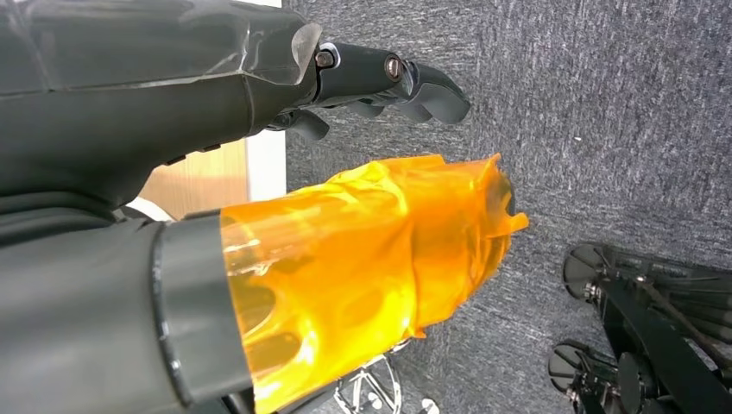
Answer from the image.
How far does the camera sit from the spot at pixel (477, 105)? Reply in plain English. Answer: The spot at pixel (477, 105) appears at a camera distance of 62.0 centimeters.
